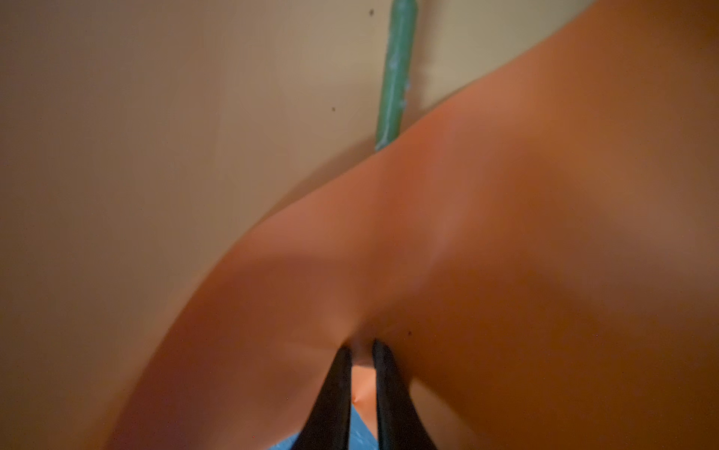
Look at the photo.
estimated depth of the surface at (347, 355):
8.6 cm
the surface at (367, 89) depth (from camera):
6.1 cm
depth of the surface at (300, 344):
10.2 cm
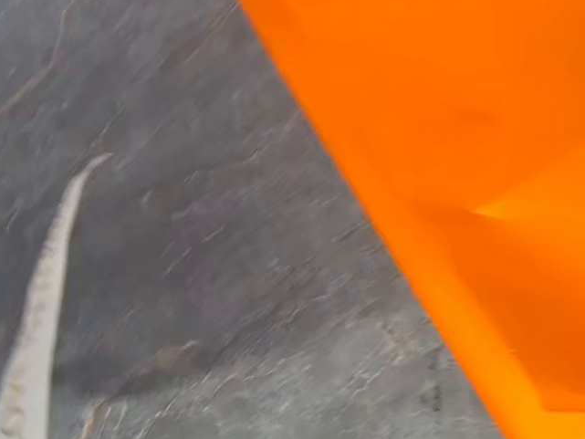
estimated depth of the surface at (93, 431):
44.5 cm
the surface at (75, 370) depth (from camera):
46.3 cm
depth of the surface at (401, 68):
28.2 cm
